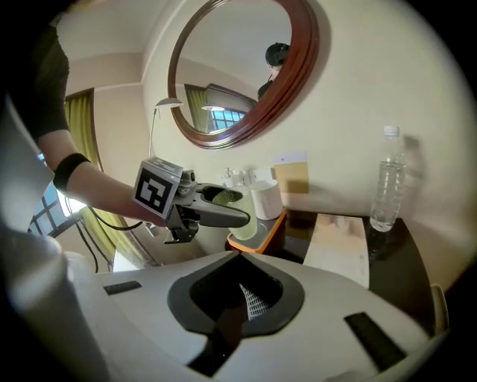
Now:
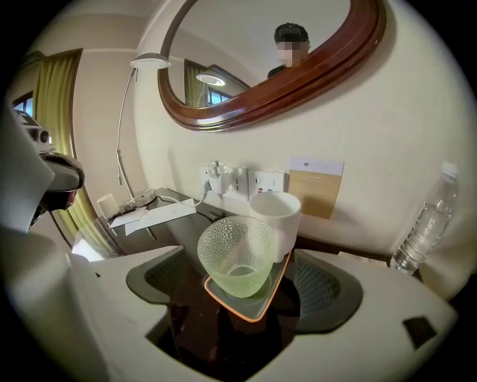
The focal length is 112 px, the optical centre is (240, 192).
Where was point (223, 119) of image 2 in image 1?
[229, 140]
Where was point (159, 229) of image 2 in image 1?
hidden
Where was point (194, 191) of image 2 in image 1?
hidden
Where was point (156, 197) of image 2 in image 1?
hidden
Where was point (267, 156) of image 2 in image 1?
[259, 159]
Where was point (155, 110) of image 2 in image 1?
[173, 135]
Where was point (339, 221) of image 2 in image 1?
[316, 193]
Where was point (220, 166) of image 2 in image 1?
[231, 170]
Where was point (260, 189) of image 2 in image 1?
[258, 181]
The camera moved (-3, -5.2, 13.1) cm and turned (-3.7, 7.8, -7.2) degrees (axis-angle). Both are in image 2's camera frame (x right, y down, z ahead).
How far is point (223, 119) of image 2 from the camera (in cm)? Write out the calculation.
Match in image 1: (229, 140)
Lens distortion: too large to triangulate
Depth by eye ≈ 22.9 cm
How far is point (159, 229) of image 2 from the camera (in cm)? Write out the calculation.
Match in image 1: hidden, so can't triangulate
Depth by eye ≈ 28.6 cm
